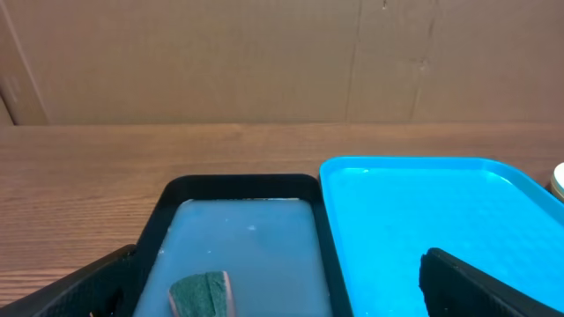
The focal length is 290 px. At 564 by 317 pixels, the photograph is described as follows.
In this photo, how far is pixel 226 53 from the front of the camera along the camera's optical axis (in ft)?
1.804

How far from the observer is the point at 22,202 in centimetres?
37.7

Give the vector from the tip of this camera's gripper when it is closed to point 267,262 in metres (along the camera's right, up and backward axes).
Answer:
(-0.015, -0.072, -0.195)

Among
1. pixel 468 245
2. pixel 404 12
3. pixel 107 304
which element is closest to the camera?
pixel 107 304

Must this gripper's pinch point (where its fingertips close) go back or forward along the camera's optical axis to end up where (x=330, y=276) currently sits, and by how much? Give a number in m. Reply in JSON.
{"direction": "forward", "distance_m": 0.170}

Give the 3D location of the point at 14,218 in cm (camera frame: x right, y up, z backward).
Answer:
(-33.4, -7.4, -35.2)

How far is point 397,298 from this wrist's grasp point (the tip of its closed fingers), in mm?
215

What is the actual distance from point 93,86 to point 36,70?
0.350ft

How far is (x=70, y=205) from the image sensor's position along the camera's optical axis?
0.374m

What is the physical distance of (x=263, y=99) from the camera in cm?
60.0

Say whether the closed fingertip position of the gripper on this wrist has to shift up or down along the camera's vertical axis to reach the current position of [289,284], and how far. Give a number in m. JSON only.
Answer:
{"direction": "down", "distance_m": 0.084}

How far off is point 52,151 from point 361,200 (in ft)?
1.756

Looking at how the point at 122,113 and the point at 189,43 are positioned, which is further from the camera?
the point at 122,113

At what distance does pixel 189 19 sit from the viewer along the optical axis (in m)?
0.519

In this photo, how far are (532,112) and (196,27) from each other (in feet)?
2.415

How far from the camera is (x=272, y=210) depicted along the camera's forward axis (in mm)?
357

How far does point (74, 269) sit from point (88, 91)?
0.432 meters

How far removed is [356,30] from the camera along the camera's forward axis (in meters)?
0.535

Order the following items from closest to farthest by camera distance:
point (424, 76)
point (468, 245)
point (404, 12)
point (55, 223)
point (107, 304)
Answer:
1. point (107, 304)
2. point (468, 245)
3. point (55, 223)
4. point (404, 12)
5. point (424, 76)

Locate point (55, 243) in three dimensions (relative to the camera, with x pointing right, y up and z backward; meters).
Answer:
(-0.256, -0.094, -0.316)

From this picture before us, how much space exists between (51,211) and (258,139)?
1.076 feet

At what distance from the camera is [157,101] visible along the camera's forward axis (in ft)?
1.956

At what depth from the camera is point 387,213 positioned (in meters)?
0.360

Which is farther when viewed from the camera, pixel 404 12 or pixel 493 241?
pixel 404 12

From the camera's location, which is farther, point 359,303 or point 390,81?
point 390,81

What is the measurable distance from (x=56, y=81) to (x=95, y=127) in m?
0.113

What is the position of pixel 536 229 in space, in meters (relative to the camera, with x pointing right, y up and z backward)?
(0.301, -0.084, -0.337)
